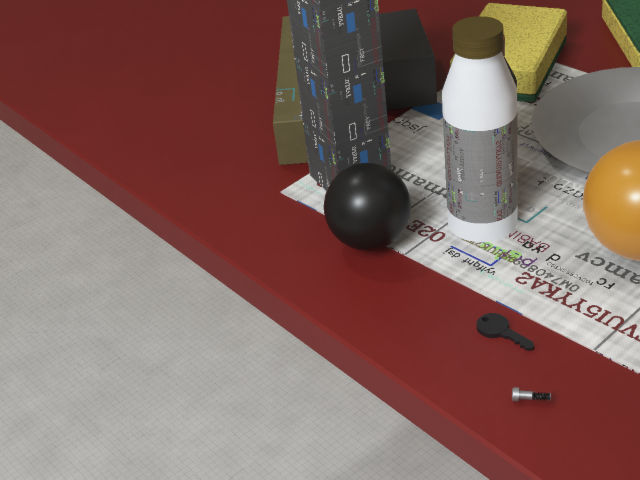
**Question:** So how far away from us is the box at <407, 61> in this picture?
**Answer:** ~87.1 cm

**Question:** So how far away from us is the ball at <367, 206> in this picture?
**Answer:** ~71.8 cm

**Question:** What's the range from the camera to the bolt at <528, 395>?
**Answer:** ~63.0 cm

**Question:** Can you tell how much farther the camera is from pixel <114, 121> than from pixel <327, 208>?
**Answer:** ~19.4 cm

**Question:** The bottle at <480, 134> closer than pixel <287, 62>?
**Answer:** Yes

